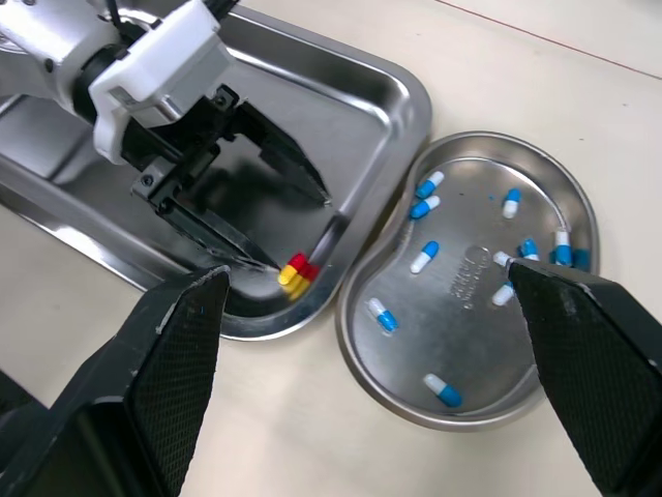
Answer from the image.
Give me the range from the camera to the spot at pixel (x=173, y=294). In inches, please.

3.0in

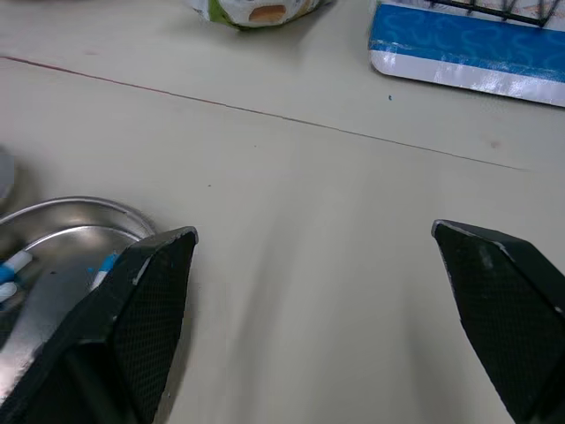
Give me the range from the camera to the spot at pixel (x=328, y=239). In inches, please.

7.7in

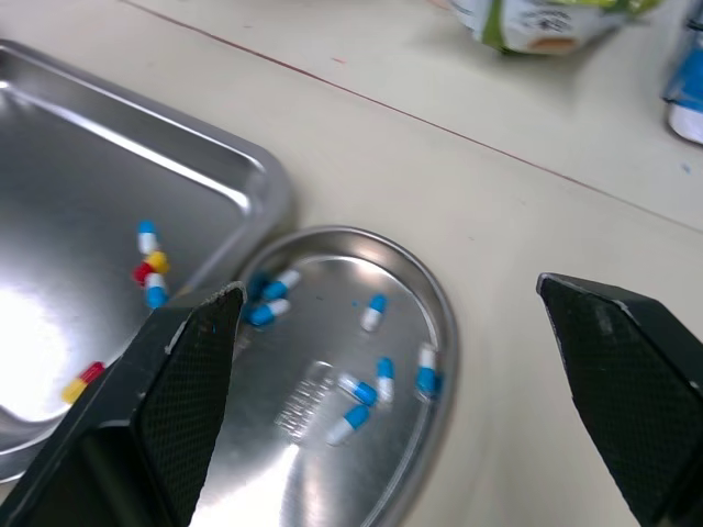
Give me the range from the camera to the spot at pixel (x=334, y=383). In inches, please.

7.8in

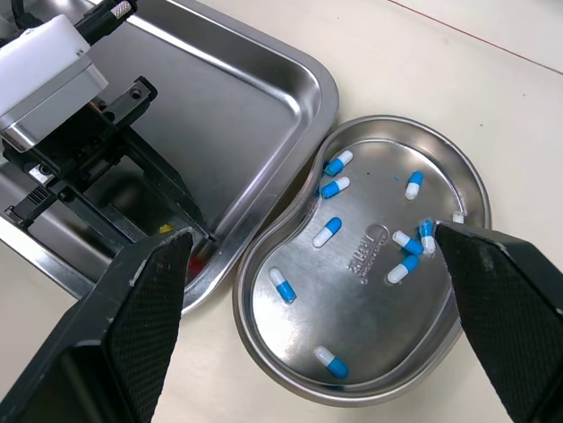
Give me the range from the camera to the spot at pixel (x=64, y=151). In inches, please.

6.4in

